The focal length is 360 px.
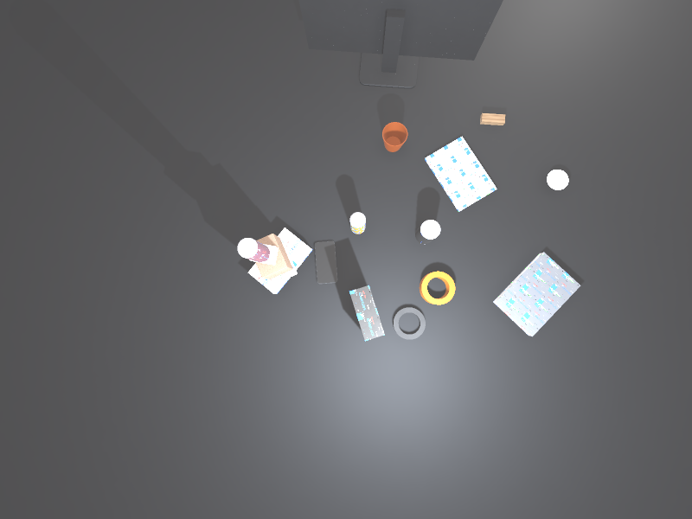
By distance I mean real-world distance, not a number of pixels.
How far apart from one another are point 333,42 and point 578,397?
149.5cm

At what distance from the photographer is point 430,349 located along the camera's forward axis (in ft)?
4.118

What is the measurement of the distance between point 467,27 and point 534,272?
0.831 meters

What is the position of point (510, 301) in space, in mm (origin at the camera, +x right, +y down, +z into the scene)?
(570, 145, 1234)

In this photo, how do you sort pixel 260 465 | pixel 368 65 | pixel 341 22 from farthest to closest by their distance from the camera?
pixel 368 65, pixel 260 465, pixel 341 22

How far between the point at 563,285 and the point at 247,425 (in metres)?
1.203

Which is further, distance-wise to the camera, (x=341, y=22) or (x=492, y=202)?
(x=492, y=202)

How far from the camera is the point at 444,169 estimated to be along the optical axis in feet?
4.286

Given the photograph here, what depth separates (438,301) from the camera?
1223 millimetres

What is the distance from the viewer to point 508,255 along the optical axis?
50.26 inches

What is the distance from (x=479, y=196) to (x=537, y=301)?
0.416 m

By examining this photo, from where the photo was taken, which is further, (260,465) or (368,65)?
(368,65)

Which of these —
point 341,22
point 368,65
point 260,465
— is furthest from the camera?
point 368,65

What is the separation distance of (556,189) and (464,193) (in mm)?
325

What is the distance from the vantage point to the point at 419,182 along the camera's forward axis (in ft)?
4.315

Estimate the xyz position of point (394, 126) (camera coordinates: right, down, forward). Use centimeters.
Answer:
(17.2, -47.5, 127.6)

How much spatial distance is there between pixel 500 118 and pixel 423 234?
551 millimetres

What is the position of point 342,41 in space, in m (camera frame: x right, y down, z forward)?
(-0.014, -0.763, 1.246)

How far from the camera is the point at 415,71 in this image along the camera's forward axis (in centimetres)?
134.7

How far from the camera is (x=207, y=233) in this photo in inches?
52.27

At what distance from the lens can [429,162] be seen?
4.301ft

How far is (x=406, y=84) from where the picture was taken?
1344 millimetres
